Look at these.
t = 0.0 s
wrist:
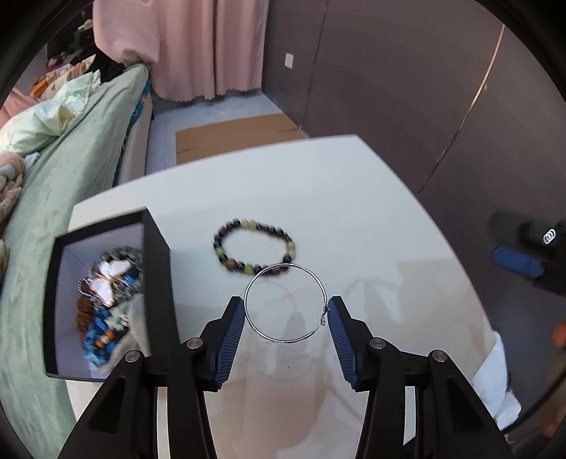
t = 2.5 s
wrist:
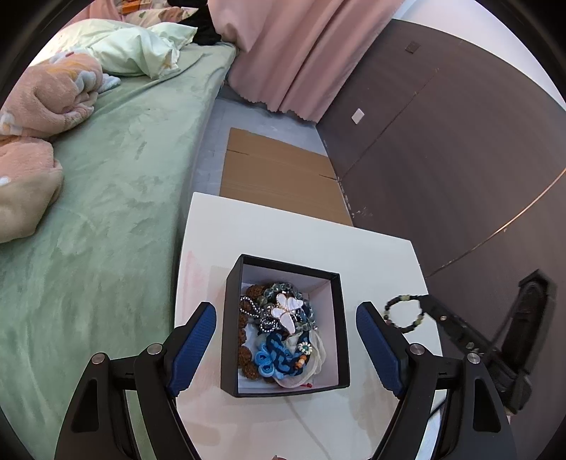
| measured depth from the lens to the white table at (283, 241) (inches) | 10.9 |
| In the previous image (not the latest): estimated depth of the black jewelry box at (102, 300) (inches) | 4.3 |
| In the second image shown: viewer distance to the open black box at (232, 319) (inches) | 6.3 |
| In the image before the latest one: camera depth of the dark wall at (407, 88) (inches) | 16.9 |
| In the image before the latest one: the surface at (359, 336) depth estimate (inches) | 3.1 |
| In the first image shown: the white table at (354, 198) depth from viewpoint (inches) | 9.0 |
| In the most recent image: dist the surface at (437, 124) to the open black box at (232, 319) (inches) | 38.8 |
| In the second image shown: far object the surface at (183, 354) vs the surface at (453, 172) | surface at (453, 172) |
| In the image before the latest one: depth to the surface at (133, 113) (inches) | 22.5 |
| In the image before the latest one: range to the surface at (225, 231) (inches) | 7.4 |
